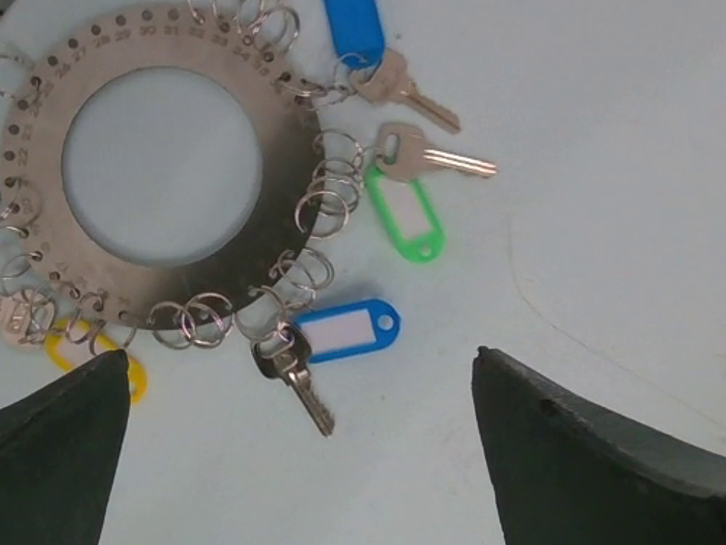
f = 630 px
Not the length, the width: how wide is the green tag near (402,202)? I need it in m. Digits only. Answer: 0.023
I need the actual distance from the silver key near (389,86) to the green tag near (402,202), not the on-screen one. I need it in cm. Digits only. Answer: 5.1
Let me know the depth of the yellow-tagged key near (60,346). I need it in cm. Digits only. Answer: 26.6
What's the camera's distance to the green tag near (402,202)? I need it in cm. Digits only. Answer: 27.1
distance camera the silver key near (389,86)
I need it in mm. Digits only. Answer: 272
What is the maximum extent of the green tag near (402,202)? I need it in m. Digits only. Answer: 0.040
